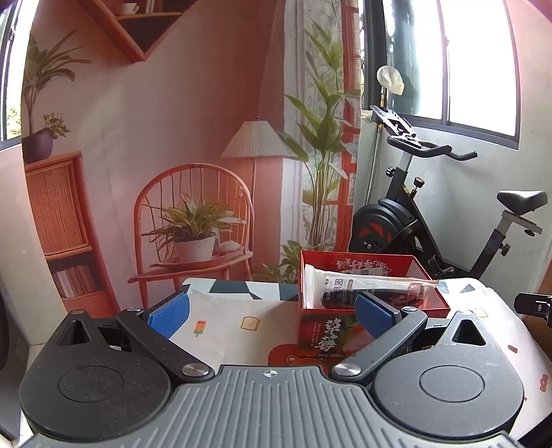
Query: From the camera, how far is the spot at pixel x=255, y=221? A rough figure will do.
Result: 933 mm.
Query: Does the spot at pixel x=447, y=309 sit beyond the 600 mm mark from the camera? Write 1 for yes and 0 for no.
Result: 0
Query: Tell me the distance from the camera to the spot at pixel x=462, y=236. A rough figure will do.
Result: 1106 mm.
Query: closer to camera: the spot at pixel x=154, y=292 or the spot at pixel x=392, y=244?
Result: The spot at pixel x=154, y=292.
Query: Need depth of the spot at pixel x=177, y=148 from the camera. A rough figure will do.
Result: 703 mm.
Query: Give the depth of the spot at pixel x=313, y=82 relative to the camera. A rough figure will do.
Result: 823 mm.
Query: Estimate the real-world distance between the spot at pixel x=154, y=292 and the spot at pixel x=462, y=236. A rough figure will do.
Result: 1480 mm.
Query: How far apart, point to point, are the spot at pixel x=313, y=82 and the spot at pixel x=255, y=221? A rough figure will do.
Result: 562 mm.
